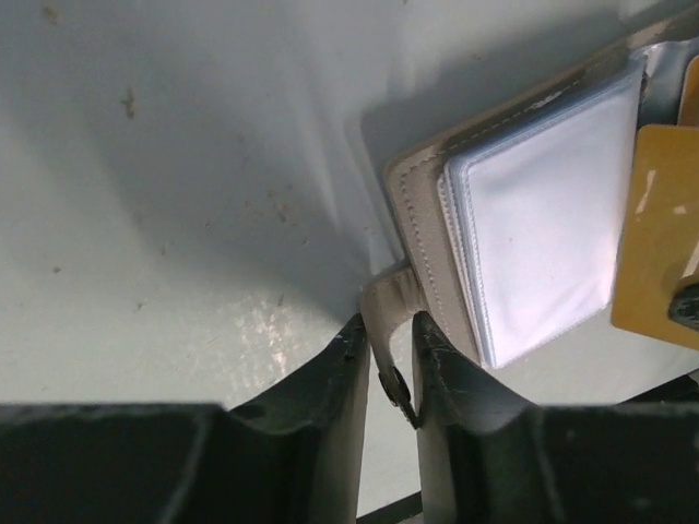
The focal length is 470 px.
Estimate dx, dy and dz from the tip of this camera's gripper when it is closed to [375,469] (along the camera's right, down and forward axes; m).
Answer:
(0.000, 0.076, 0.065)

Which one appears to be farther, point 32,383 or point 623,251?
point 623,251

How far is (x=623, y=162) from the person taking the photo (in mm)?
129

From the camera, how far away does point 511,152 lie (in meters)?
0.113

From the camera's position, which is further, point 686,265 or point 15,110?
point 686,265

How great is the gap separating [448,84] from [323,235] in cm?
4.9

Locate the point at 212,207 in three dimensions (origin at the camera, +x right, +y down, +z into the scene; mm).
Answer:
(-31, -13, 112)

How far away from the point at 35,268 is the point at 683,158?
0.169 metres

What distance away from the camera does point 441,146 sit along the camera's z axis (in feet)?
0.386

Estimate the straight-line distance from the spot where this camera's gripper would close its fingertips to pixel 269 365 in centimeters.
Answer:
3.9

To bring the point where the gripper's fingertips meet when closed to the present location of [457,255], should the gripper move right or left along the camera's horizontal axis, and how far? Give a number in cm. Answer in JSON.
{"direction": "right", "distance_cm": 1.9}

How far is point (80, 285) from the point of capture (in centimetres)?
11.4

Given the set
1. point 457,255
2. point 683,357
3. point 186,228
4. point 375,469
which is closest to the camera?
point 186,228

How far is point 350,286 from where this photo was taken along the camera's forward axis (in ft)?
0.462

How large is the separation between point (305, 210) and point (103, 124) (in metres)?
0.046

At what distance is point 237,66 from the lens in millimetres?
96

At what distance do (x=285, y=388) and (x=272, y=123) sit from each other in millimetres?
56

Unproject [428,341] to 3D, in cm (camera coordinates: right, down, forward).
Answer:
(2.0, 1.9, 11.4)

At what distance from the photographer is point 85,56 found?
0.287ft

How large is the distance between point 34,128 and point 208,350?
0.232 feet

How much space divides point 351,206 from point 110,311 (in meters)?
0.065

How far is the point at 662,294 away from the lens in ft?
0.509

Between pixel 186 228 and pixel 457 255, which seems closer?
pixel 186 228

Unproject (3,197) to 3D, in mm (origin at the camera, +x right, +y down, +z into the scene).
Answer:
(-67, -13, 98)

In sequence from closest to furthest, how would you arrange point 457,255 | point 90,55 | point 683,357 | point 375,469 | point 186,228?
point 90,55 → point 186,228 → point 457,255 → point 375,469 → point 683,357

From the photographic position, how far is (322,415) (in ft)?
0.232

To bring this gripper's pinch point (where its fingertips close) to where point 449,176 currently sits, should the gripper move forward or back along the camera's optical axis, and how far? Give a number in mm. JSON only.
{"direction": "back", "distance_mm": 34}
